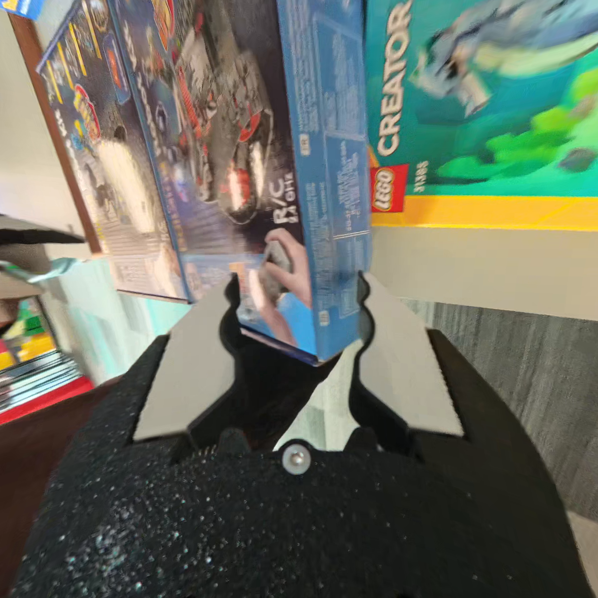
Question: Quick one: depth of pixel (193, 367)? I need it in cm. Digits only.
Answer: 7.7

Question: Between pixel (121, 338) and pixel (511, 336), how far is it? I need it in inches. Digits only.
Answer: 130.8

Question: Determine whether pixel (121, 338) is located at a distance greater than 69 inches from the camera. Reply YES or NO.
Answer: YES.

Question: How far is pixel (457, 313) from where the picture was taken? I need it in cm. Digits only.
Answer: 82.7

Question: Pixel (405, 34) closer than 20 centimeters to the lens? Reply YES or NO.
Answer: YES.

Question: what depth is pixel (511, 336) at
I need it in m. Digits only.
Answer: 0.764

